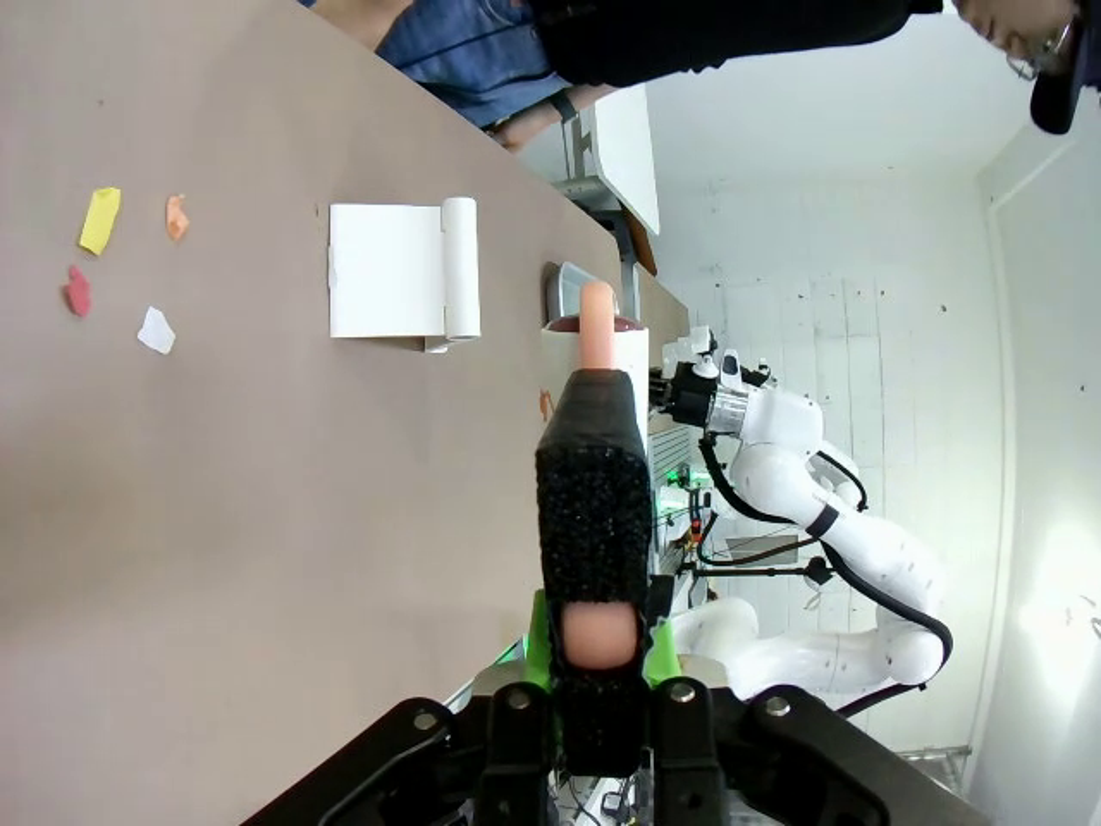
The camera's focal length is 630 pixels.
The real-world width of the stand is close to 112 millimeters.
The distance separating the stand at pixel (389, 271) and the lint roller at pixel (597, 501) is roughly 399 millimeters.
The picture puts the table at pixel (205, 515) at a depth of 324 millimeters.
